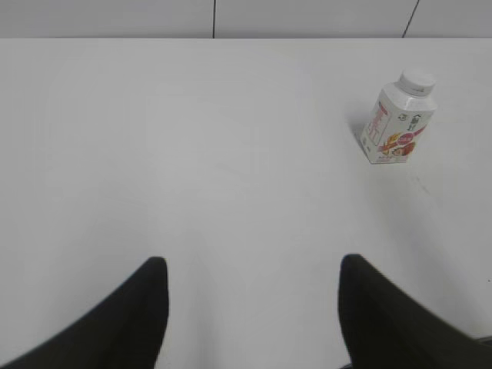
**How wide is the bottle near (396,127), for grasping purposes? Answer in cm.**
About 6.5 cm

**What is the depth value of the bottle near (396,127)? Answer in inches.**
About 18.2 in

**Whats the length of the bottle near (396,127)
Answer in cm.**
About 12.3 cm

